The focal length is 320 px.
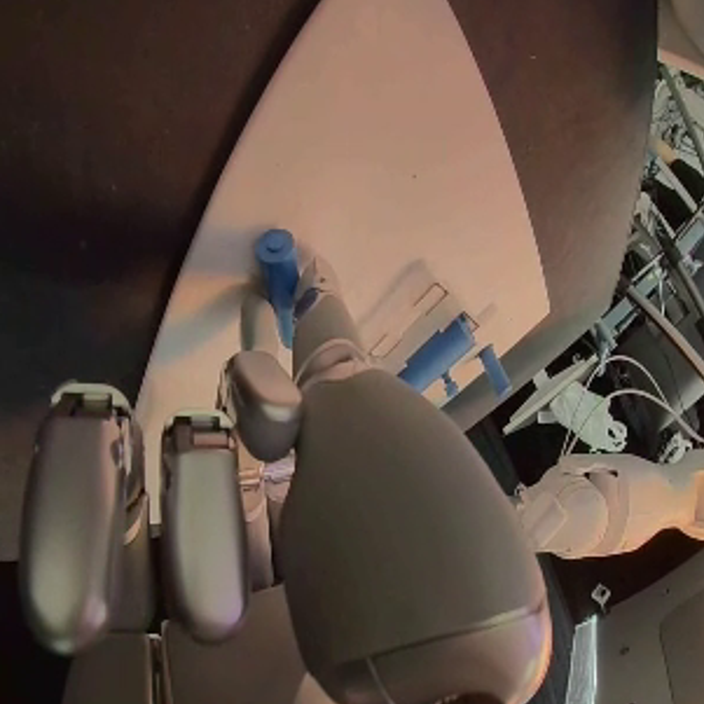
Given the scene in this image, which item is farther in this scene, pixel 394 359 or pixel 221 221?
pixel 394 359

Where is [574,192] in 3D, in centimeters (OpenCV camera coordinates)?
(16.1, -9.5, 19.1)

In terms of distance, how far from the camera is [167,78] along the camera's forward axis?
64 millimetres

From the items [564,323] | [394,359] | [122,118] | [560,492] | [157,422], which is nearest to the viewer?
[122,118]

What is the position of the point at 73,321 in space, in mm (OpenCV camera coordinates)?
(-107, -13, 92)

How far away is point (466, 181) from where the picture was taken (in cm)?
13.8

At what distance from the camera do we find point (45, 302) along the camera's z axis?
3.17 inches

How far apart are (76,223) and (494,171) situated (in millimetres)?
174

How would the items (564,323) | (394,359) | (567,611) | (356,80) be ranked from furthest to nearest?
1. (567,611)
2. (564,323)
3. (394,359)
4. (356,80)

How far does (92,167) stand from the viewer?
66 mm

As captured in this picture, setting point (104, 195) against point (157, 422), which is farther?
point (157, 422)

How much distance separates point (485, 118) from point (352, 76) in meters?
0.07

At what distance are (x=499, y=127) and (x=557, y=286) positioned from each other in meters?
0.25

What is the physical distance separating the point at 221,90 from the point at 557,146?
175 mm

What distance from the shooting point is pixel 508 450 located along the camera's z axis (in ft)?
7.27

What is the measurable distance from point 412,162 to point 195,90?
3.22 inches

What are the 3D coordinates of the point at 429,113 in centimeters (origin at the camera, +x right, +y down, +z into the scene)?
(2.9, -7.1, 10.5)

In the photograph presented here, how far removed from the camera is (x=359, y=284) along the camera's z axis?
0.513 ft

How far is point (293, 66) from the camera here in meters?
0.08

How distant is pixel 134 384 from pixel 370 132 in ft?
0.45

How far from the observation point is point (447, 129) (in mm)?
113

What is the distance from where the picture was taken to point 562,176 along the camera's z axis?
17.1 cm

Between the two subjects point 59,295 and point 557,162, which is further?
point 557,162
